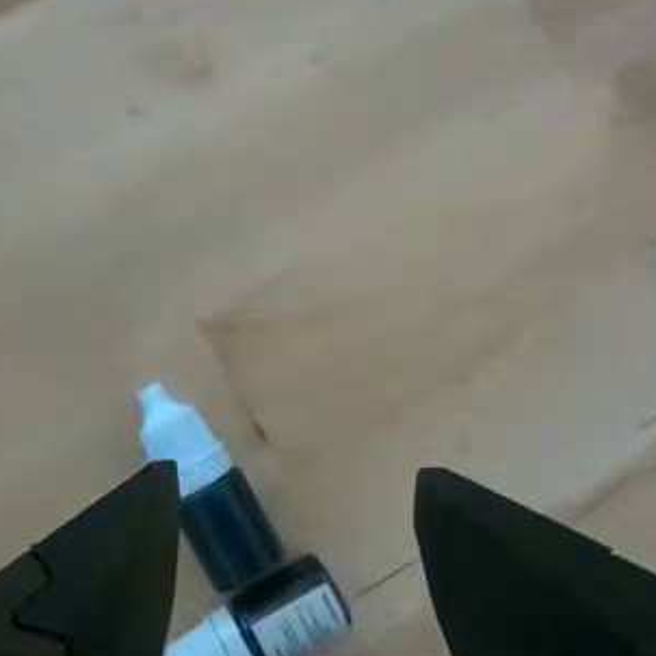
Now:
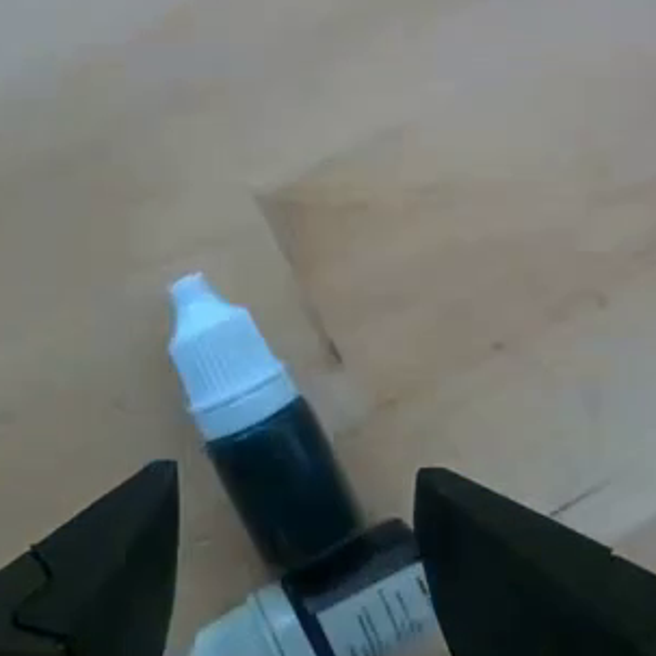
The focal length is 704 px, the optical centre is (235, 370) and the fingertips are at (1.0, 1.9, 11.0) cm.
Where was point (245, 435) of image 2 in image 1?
[197, 496]
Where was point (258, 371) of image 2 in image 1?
[204, 449]
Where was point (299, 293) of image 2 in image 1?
[232, 389]
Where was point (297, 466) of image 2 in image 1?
[234, 518]
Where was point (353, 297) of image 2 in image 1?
[273, 390]
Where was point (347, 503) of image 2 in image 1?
[272, 544]
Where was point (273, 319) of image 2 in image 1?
[213, 411]
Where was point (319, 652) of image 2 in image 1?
out of view
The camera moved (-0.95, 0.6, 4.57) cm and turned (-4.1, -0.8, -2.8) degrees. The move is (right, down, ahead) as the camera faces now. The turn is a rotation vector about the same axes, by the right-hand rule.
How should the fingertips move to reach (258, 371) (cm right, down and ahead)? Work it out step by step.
In image 1: (204, 449)
Lens distortion: small
Without the rotation = (204, 449) rotated by (4.1, 0.8, 2.8) degrees = (211, 397)
Parallax in x = 211 − 258 = -47 px
Pixels from centre = 211 − 235 = -24 px
Depth = (focal length × move right − pixels from centre × move ahead) ÷ parallax = (704 × (-0.95) − (-24) × 4.57) ÷ (-47) = (-668.8 − (-109.68)) ÷ (-47) = -559.12 ÷ (-47) = 11.9 cm
Right of the camera = (x − centre x) × depth ÷ focal length = (258 − 235) × 11.9 ÷ 704 = 0.4 cm
Down from the camera = (y − centre y) × depth ÷ focal length = (371 − 370) × 11.9 ÷ 704 = 0.0 cm
Offset = (right, down, depth) − fingertips = (0.4, 0.0, 11.9) − (1.0, 1.9, 11.0) = (-0.6, -1.9, 0.9) cm
Between the fingers? no
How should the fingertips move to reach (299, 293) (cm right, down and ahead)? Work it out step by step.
In image 1: (232, 389)
Lens distortion: small
Without the rotation = (232, 389) rotated by (4.1, 0.8, 2.8) degrees = (242, 339)
Parallax in x = 242 − 299 = -57 px
Pixels from centre = 242 − 235 = 7 px
Depth = (focal length × move right − pixels from centre × move ahead) ÷ parallax = (704 × (-0.95) − 7 × 4.57) ÷ (-57) = (-668.8 − 31.99) ÷ (-57) = -700.79 ÷ (-57) = 12.3 cm
Right of the camera = (x − centre x) × depth ÷ focal length = (299 − 235) × 12.3 ÷ 704 = 1.1 cm
Down from the camera = (y − centre y) × depth ÷ focal length = (293 − 370) × 12.3 ÷ 704 = -1.3 cm
Offset = (right, down, depth) − fingertips = (1.1, -1.3, 12.3) − (1.0, 1.9, 11.0) = (0.1, -3.2, 1.3) cm
Between the fingers? no
